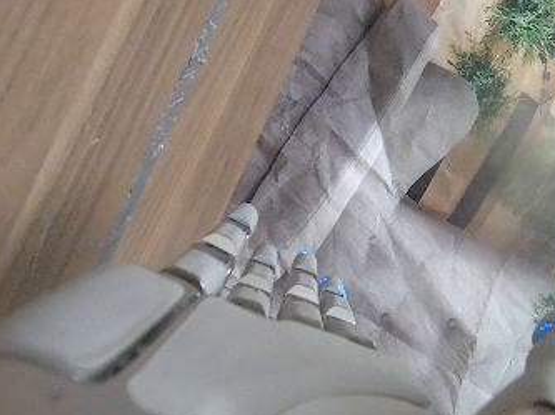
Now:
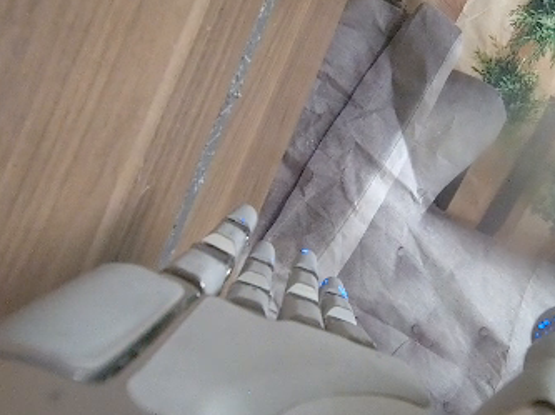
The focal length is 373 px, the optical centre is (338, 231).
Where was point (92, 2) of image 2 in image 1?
out of view
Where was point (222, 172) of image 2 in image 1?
[186, 142]
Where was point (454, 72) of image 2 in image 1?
[429, 65]
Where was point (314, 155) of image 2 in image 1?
[288, 141]
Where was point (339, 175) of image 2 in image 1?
[313, 162]
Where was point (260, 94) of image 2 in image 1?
[229, 66]
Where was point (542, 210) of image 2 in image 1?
[512, 205]
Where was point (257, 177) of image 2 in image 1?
[228, 157]
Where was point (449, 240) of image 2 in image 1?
[421, 231]
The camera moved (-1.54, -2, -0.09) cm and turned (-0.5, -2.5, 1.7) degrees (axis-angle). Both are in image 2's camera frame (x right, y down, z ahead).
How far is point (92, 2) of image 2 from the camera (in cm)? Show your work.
Same point in image 1: out of view, so can't triangulate
Depth by eye ≈ 12.0 cm
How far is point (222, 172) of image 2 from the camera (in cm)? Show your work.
Same point in image 1: (186, 142)
Lens distortion: small, but non-square pixels can throw off triangulation
Depth by eye ≈ 30.0 cm
